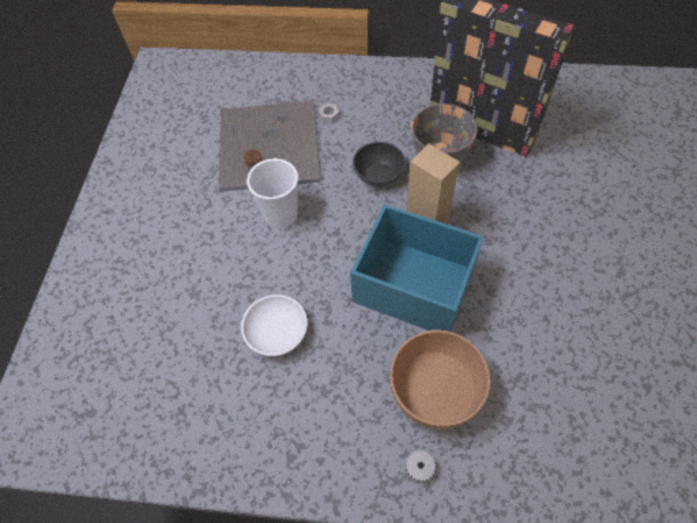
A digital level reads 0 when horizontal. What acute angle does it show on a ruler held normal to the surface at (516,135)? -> about 0 deg
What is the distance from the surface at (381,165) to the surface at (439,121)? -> about 0.119 m
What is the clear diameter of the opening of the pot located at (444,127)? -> about 0.099 m
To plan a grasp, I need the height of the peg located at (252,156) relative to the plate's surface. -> about 0.015 m
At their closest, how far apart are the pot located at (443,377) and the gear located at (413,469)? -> about 0.028 m
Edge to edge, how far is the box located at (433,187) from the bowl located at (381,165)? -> about 0.051 m
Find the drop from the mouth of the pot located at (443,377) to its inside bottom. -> about 0.048 m
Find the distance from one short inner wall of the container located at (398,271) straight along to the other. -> about 0.138 m
